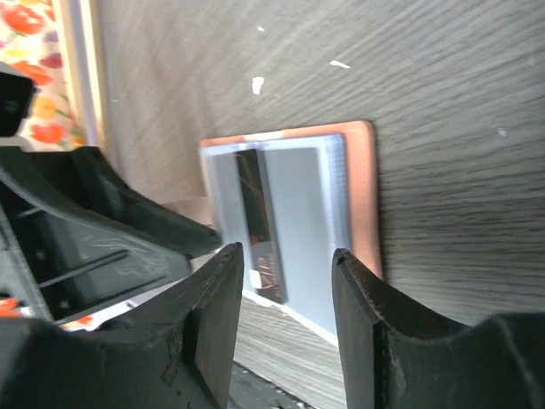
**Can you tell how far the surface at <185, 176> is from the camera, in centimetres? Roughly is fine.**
The surface at <185, 176> sits about 33 centimetres away.

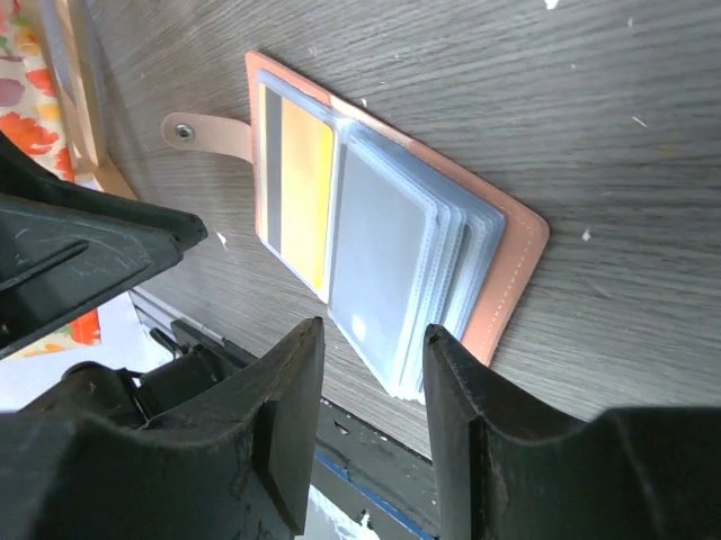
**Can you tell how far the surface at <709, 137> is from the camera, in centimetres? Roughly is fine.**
The surface at <709, 137> sits about 10 centimetres away.

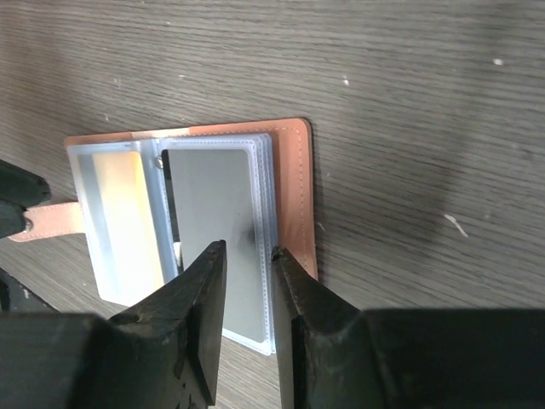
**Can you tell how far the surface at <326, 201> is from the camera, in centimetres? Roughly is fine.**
The surface at <326, 201> sits about 15 centimetres away.

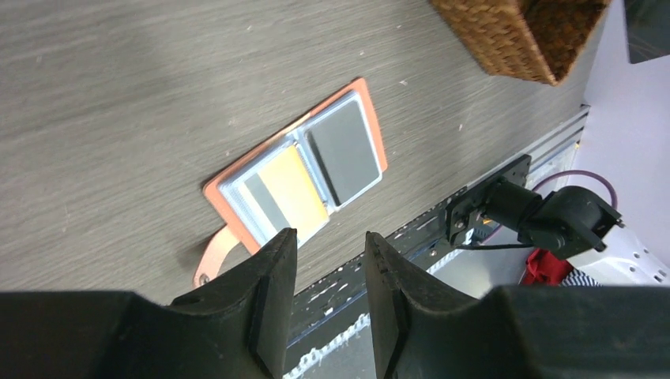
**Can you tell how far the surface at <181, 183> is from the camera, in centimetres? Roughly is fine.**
The surface at <181, 183> sits about 23 centimetres away.

